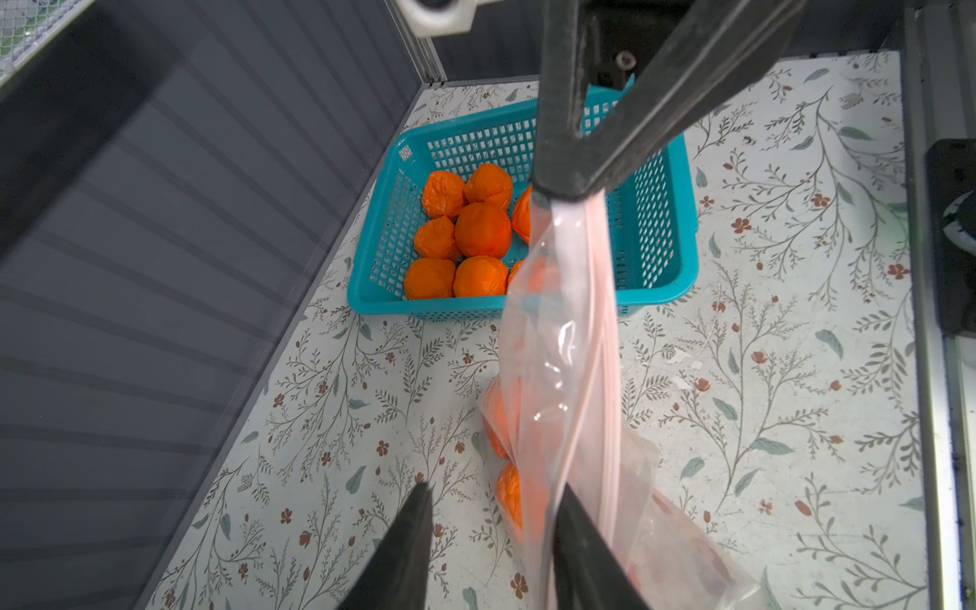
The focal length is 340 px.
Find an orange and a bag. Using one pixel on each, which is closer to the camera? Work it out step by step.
Orange: pixel (483, 232), depth ≈ 41.2 cm
Bag: pixel (574, 323), depth ≈ 9.3 cm
Comparison: 9.3 < 41.2
Closer: bag
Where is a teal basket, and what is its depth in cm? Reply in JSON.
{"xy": [652, 212], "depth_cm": 36.4}
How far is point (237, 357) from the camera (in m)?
0.514
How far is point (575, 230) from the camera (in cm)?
9.0
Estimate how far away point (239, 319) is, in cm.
50.8
